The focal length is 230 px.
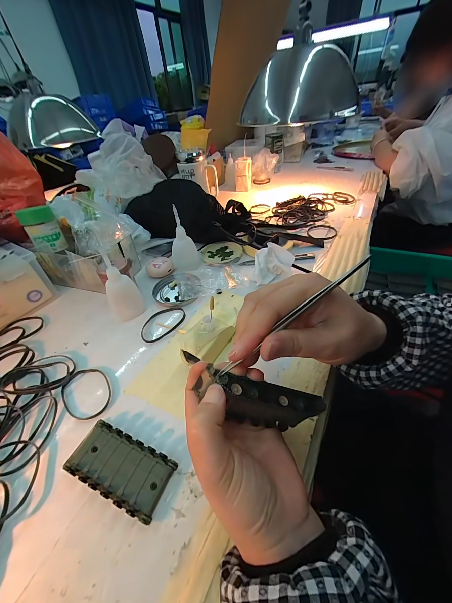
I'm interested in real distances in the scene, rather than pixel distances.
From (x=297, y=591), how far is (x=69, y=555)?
167 millimetres

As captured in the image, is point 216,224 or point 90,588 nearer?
point 90,588

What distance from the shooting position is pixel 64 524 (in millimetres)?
181

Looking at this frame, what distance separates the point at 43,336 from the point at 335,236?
21.15 inches

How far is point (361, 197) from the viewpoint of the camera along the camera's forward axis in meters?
0.626

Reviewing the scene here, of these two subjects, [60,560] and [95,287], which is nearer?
[60,560]

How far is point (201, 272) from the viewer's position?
40.6 centimetres

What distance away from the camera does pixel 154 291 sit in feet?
1.253

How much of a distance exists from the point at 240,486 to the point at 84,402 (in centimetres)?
20.4

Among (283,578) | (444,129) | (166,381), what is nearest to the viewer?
(283,578)

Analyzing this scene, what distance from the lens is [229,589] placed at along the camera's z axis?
0.407 ft

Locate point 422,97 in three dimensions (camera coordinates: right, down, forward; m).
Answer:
(1.030, -1.069, 1.212)

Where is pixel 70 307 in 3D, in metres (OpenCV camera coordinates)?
(-0.256, 0.010, 0.381)

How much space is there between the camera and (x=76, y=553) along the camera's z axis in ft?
0.556

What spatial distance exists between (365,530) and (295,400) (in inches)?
3.19

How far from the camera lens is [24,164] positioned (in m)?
0.429

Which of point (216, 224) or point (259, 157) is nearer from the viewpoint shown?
point (216, 224)

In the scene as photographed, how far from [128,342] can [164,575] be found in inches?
8.88

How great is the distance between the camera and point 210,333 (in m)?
0.267

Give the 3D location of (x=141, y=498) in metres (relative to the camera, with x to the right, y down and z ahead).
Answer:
(-0.066, 0.154, 0.181)

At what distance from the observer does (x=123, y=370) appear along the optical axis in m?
0.282

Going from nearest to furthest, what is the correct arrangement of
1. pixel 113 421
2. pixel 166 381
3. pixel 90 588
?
pixel 90 588
pixel 113 421
pixel 166 381

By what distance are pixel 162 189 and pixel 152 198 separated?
1.46 inches
